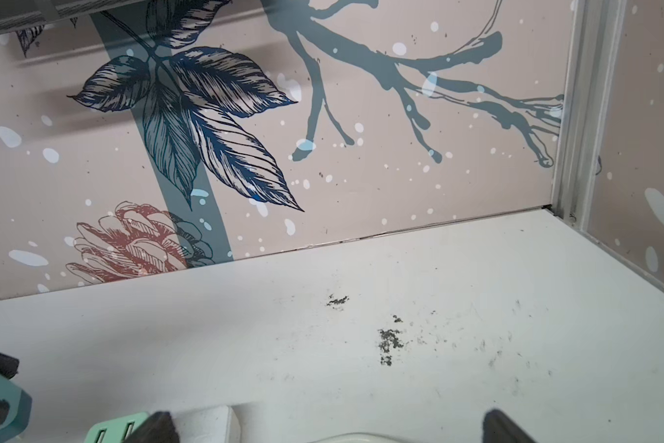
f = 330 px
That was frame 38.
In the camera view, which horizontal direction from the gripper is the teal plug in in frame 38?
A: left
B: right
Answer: A: left
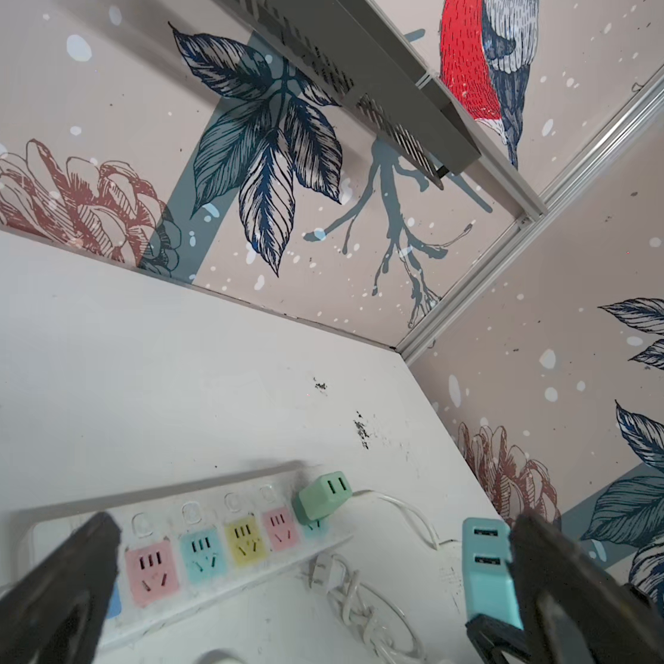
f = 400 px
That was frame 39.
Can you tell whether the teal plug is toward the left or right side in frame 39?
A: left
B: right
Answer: B: right
